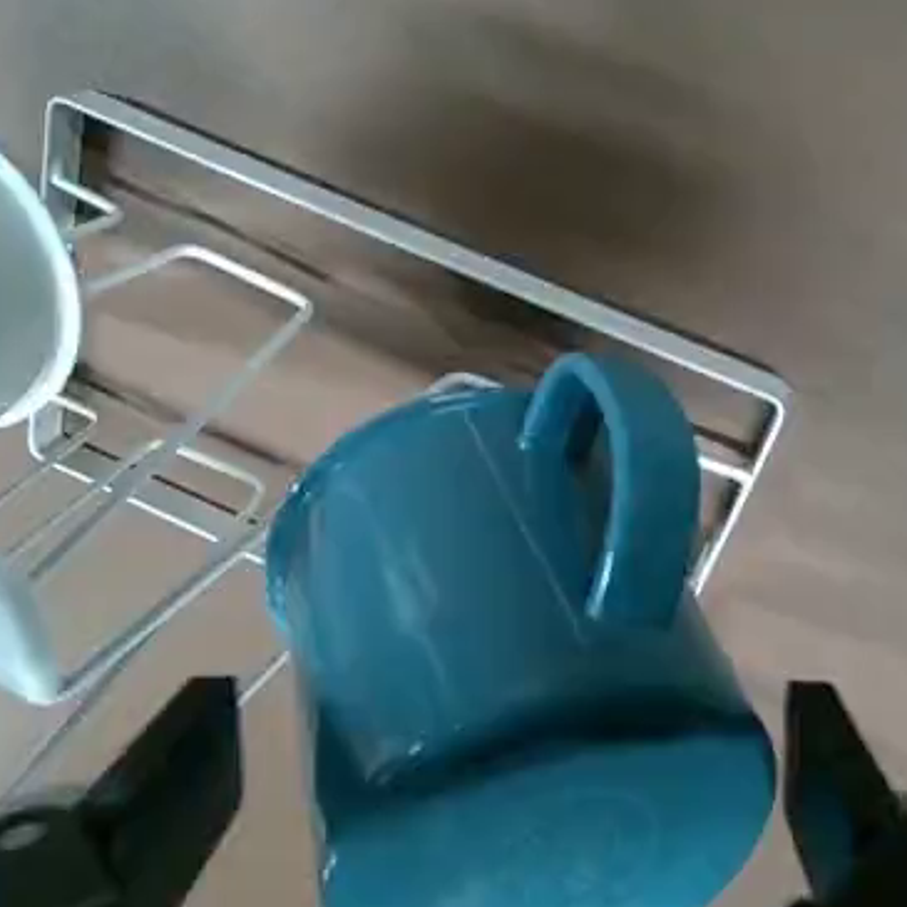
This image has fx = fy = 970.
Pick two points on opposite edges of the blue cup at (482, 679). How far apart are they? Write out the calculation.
Physical size ≈ 5.9 cm
Opposite edges: (303, 711), (712, 639)
Size in pixels = √((712 − 303)² + (711 − 639)²) = 415 px
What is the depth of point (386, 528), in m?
0.15
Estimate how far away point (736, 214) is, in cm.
24.6
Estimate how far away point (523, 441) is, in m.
0.16
